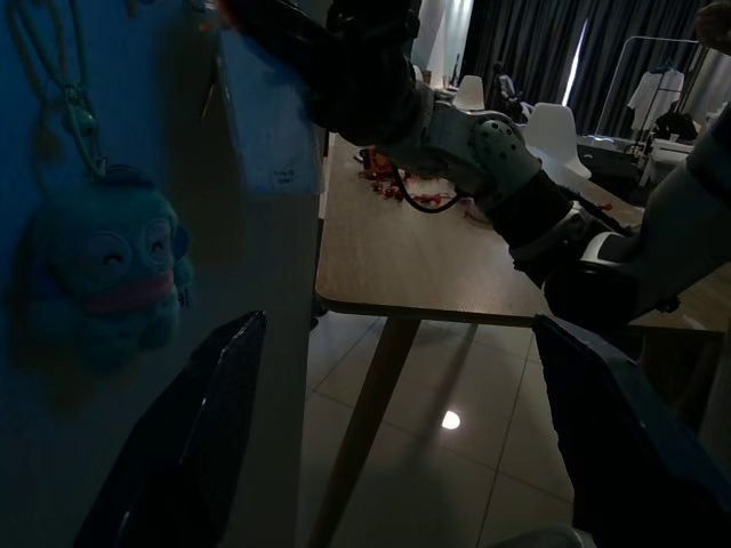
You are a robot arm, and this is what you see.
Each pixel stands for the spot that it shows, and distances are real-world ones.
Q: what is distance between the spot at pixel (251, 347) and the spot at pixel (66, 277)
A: The distance is about 6.1 inches.
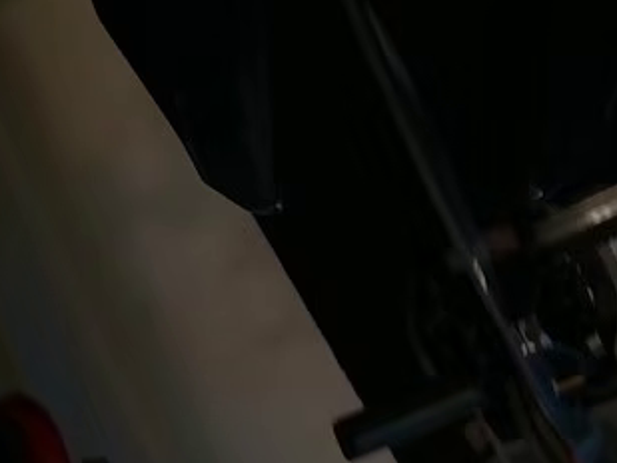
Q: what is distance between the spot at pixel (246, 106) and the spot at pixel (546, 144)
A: The distance is about 1.3 inches.
